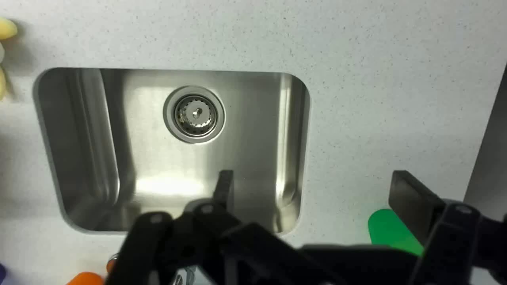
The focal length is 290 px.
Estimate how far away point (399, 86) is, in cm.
39.6
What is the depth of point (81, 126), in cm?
52.0
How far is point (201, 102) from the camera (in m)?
0.571
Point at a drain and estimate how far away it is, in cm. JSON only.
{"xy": [194, 114], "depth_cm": 58.2}
